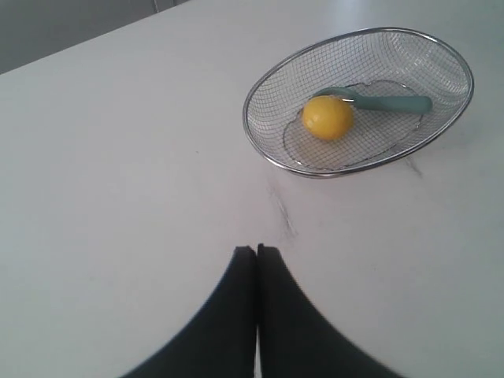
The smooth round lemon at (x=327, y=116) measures 6.2 cm across.
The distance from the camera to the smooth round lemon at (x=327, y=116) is 47.9 cm.
